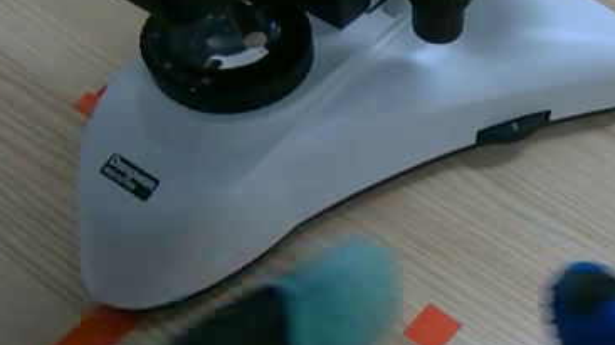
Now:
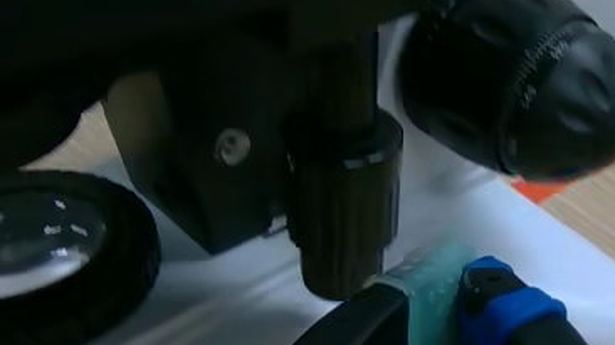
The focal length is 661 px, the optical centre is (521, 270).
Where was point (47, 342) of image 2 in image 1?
[273, 92]
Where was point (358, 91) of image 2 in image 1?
out of view
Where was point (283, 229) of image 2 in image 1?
[377, 5]
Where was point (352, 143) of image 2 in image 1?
out of view
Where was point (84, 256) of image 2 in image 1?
[270, 37]
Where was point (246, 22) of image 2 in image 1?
out of view
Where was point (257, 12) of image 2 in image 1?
out of view
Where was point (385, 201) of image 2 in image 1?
out of view
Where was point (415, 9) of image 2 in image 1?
out of view
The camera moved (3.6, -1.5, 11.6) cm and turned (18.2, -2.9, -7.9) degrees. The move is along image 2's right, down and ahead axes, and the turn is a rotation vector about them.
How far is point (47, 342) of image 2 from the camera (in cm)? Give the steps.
Match in image 1: (273, 92)
Lens distortion: too large to triangulate
Estimated depth ≈ 16.0 cm
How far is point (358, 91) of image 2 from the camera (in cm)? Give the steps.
Match in image 1: out of view, so can't triangulate
Estimated depth ≈ 14.1 cm
